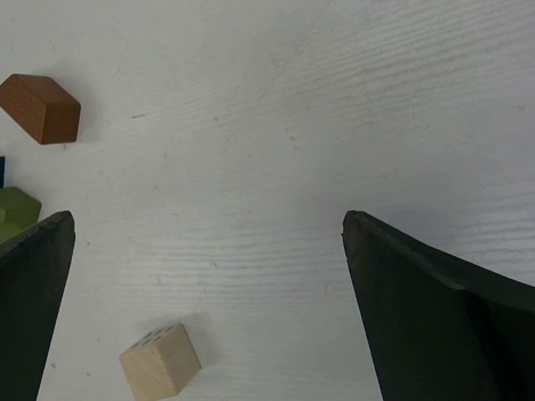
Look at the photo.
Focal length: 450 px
For a narrow frame that holds only half the photo, right or left, which half should go in so the olive-green block at pixel (14, 208) is included? -> left
With a dark bar growing down from the image's top, would the brown block at pixel (47, 111) stay uncovered longer than the olive-green block at pixel (14, 208)? -> no
